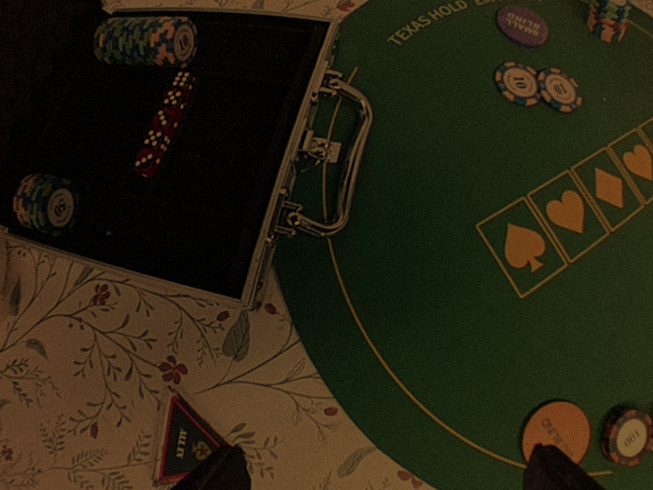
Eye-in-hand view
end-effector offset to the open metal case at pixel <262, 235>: left: 0.07 m, up: 0.00 m and forward: 0.14 m
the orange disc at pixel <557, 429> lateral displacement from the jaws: right: 0.11 m
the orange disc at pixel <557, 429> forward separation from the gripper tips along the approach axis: 0.10 m
